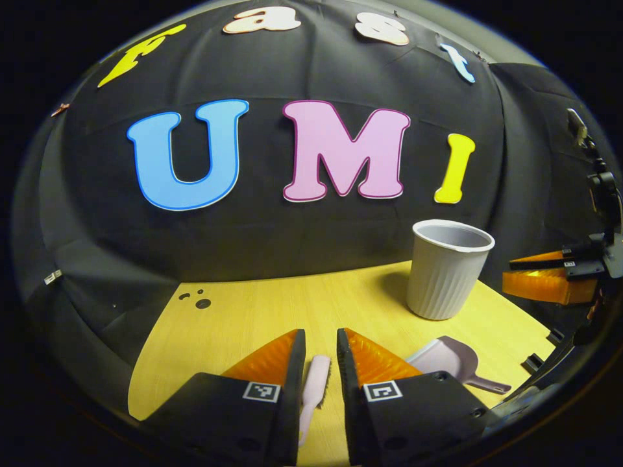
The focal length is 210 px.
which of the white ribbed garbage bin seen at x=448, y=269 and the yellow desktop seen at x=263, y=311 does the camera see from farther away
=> The yellow desktop.
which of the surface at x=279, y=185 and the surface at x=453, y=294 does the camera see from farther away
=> The surface at x=279, y=185.
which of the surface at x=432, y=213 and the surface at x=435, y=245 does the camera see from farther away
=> The surface at x=432, y=213.
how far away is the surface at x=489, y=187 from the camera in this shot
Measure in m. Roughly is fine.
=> 0.54 meters.
